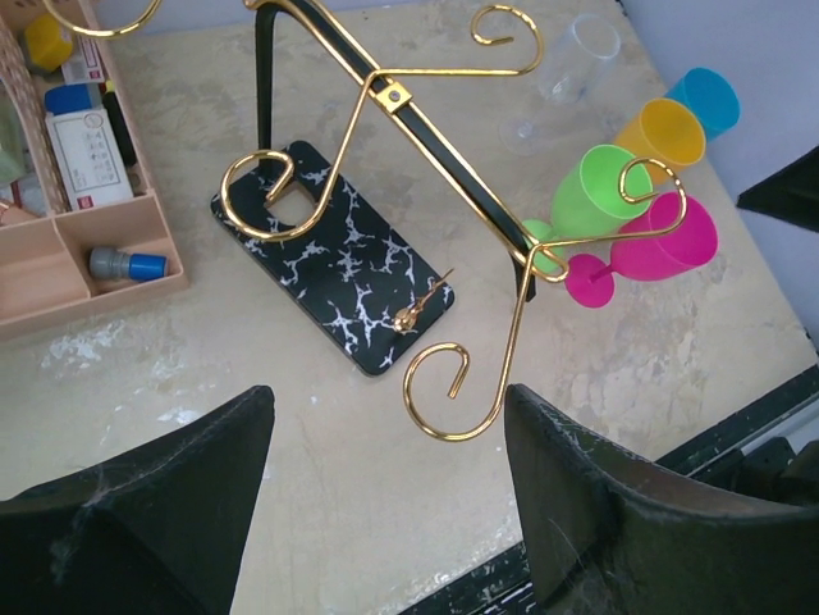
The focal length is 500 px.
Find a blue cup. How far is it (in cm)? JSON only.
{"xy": [704, 90], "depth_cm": 59.5}
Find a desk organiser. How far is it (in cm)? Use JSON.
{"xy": [49, 288], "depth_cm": 46.2}
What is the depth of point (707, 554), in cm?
5.0
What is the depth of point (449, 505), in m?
0.526
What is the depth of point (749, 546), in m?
0.046
